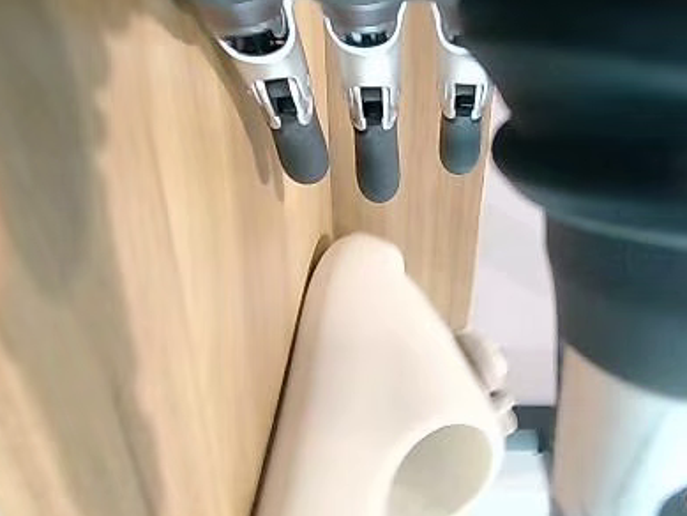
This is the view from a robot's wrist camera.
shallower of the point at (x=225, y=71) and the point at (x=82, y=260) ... The point at (x=82, y=260).
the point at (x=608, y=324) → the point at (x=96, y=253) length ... 6.3 centimetres.
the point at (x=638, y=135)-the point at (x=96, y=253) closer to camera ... The point at (x=638, y=135).
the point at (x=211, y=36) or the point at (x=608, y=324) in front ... The point at (x=608, y=324).
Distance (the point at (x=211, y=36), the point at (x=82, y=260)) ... 4.4 centimetres.
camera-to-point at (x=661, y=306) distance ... 5.4 centimetres.
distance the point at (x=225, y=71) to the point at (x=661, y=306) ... 8.4 centimetres.
